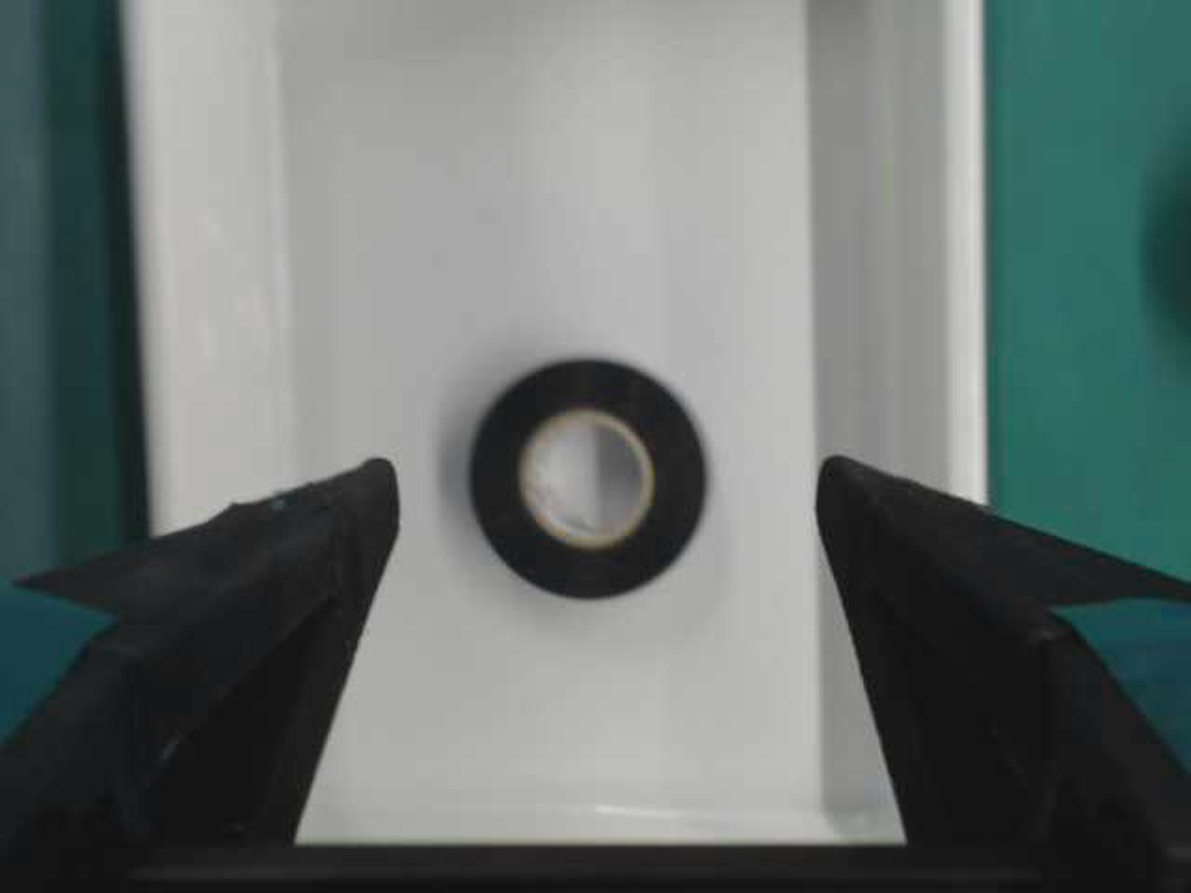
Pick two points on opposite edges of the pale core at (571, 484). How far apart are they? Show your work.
True size ≈ 3.5 cm
Edges: (529, 505), (641, 450)
Size in pixels = √((641 − 529)² + (505 − 450)²) = 125 px
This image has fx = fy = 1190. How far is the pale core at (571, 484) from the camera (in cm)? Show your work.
Depth = focal length × true size / size in pixels = 1190 × 3.5 / 125 = 33.3 cm
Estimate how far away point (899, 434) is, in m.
0.318
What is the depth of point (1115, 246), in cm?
30.7
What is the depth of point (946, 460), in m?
0.291
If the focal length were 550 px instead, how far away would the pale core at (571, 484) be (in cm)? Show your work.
Depth = focal length × true size / size in pixels = 550 × 3.5 / 125 = 15.4 cm
